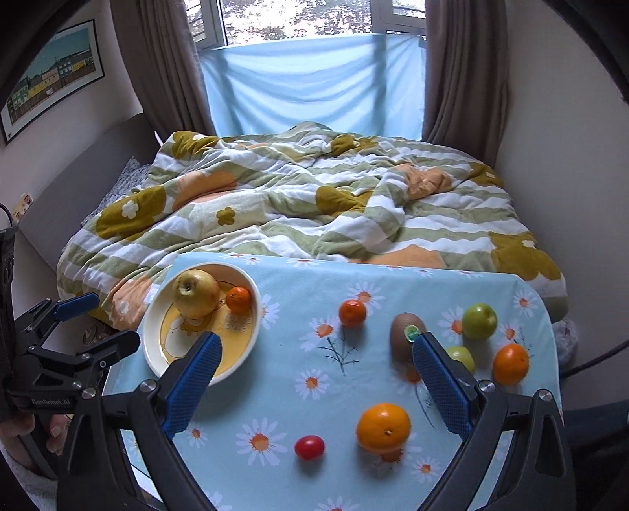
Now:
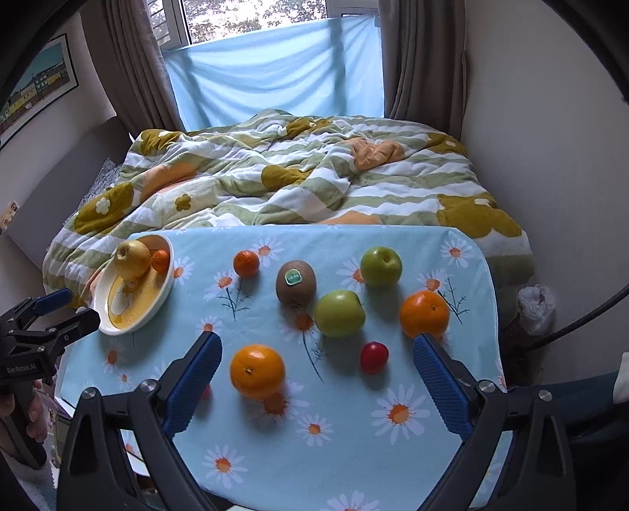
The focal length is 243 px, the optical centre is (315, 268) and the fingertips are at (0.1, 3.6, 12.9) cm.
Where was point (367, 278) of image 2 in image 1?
[469, 332]
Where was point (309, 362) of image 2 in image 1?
[421, 411]
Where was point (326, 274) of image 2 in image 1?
[430, 325]
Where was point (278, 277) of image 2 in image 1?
[393, 331]
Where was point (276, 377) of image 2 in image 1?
[408, 432]
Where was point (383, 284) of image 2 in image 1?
[480, 337]
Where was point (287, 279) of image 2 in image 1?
[408, 336]
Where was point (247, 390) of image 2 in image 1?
[376, 446]
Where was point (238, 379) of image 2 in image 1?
[370, 438]
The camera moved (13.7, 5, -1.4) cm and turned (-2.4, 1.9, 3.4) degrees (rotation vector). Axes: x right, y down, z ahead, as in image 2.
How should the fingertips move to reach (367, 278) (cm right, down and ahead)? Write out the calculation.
In image 1: (469, 332)
Lens distortion: too large to triangulate
Depth by eye ~ 28.6 cm
Right of the camera ~ 6.3 cm
Down from the camera ~ 1.2 cm
From the fingertips = (right, down, depth) - fingertips = (6.3, 1.2, 28.6) - (0.1, 3.6, 12.9) = (6.2, -2.4, 15.7) cm
Between the fingers? no
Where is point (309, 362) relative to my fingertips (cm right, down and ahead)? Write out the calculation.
In image 1: (421, 411)
Lens distortion: too large to triangulate
Depth by eye ~ 25.9 cm
Right of the camera ~ -0.6 cm
Down from the camera ~ 10.5 cm
From the fingertips = (right, down, depth) - fingertips = (-0.6, 10.5, 25.9) - (0.1, 3.6, 12.9) = (-0.7, 6.9, 13.0) cm
Between the fingers? no
